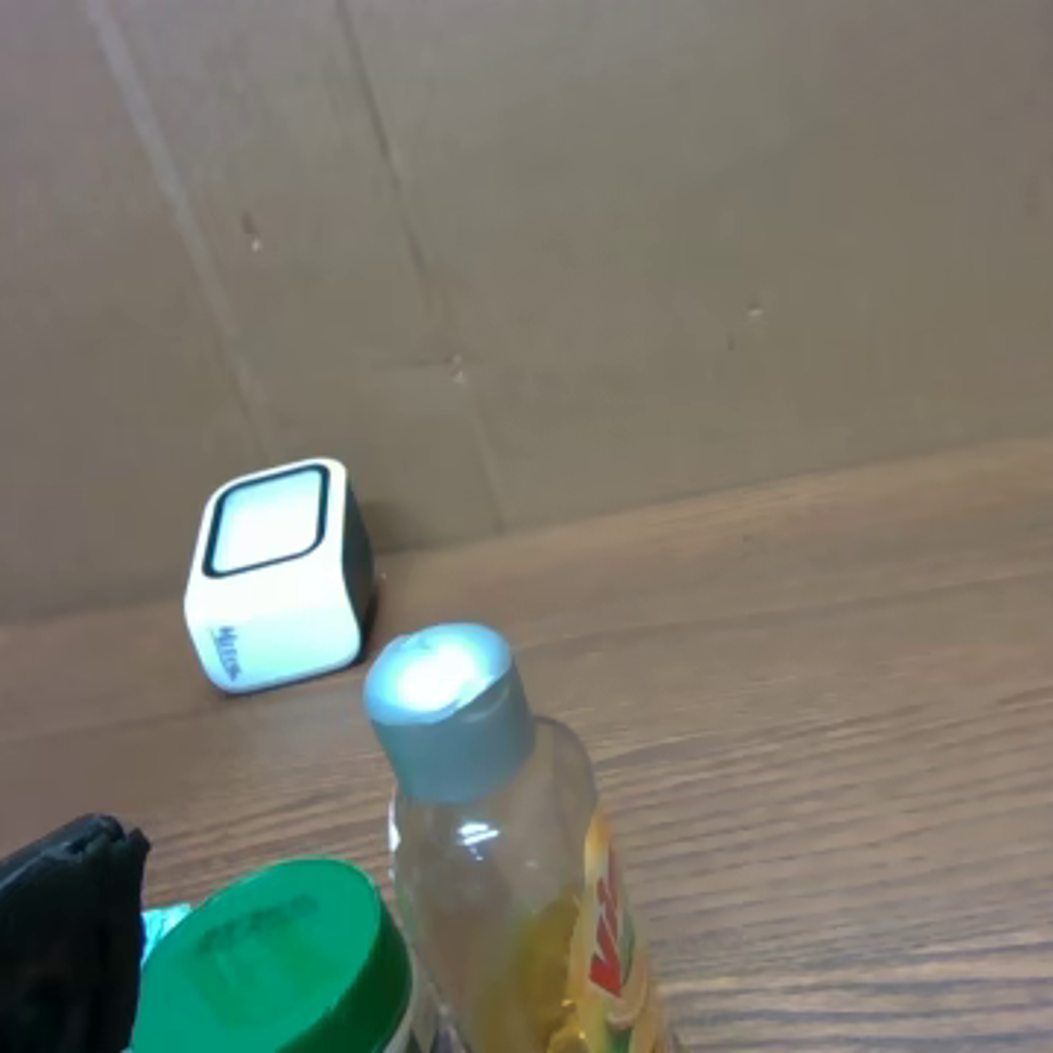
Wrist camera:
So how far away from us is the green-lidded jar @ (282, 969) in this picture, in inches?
It's about 9.2 inches away.

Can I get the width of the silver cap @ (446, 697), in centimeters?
2.9 centimeters, roughly.

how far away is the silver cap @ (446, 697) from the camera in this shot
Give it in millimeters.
Depth: 183 millimeters.

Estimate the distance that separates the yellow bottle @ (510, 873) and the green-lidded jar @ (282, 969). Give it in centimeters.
approx 8.5 centimeters

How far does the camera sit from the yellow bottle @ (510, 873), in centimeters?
Estimated at 19.3 centimeters.

